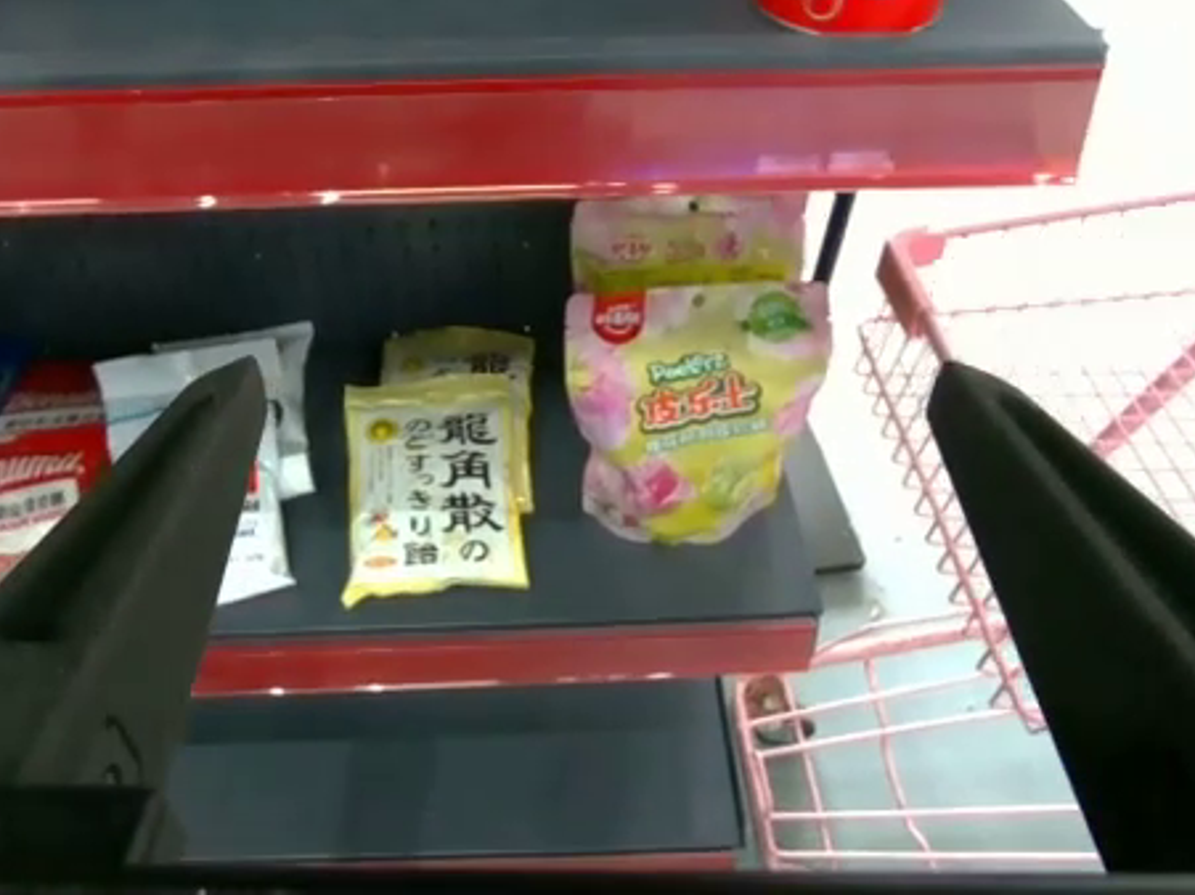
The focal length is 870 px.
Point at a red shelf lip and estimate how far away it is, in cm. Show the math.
Position in the image: (398, 141)
Endpoints: (390, 83), (393, 199)
Size in the image = sqrt((393 - 390)**2 + (199 - 83)**2) = 116 px
Physical size ~ 3.8 cm
Depth = focal length * physical size / size in the image = 870 * 3.8 / 116 = 28.5 cm
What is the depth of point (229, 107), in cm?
28.8
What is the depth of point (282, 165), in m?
0.296
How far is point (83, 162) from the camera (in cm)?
29.5
